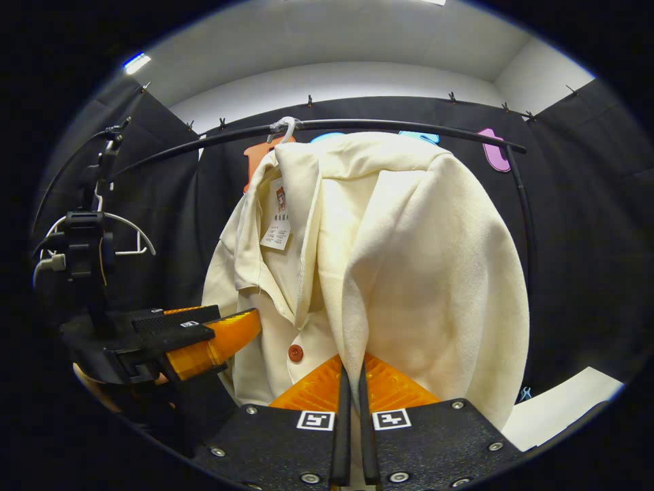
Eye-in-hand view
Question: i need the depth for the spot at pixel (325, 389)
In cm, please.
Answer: 8.9 centimeters.

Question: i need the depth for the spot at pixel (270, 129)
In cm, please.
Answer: 28.0 centimeters.

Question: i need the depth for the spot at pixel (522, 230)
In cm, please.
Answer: 66.9 centimeters.

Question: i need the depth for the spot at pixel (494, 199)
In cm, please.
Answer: 71.3 centimeters.

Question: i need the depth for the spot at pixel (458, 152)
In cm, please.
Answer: 78.6 centimeters.

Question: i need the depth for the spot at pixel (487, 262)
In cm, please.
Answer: 10.4 centimeters.

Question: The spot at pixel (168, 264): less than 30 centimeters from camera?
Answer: Nope.

